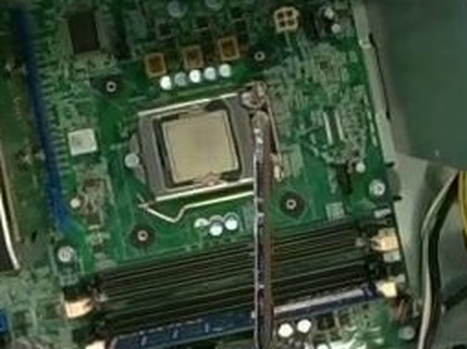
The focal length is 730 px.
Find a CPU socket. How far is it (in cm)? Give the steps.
Position in the image: (195, 146)
Edge pixels: (188, 103), (205, 192)
Size in the image = √((205 - 188)² + (192 - 103)²) = 91 px
Physical size ≈ 4.4 cm
Distance from the camera = focal length × physical size / size in the image = 730 × 4.4 / 91 = 35.3 cm
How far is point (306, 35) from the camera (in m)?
0.362
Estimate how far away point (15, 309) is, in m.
0.358
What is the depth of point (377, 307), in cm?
35.9
